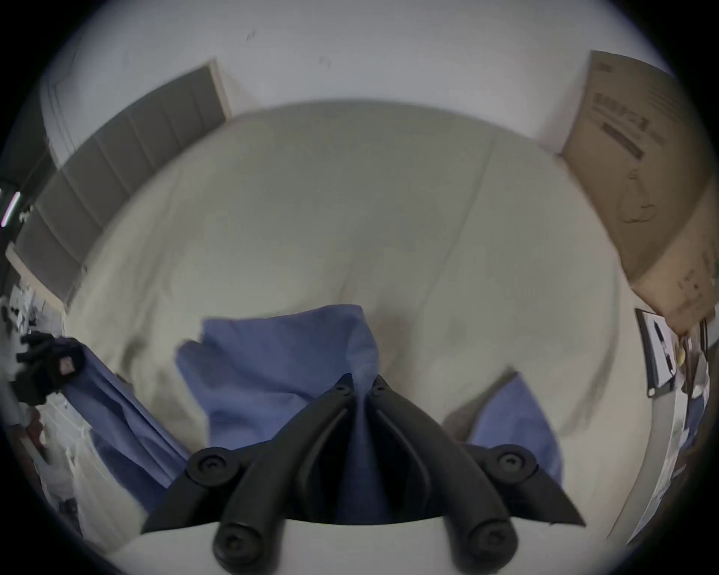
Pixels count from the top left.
### What is the distance between the camera and point (249, 136)? Give it in millimeters.
Roughly 498 millimeters.

### What is the distance between the camera and point (367, 146)? Give it in millimeters.
Roughly 347 millimeters.

### What is the distance between the camera and point (457, 420)? Give it in millimeters.
Roughly 133 millimeters.

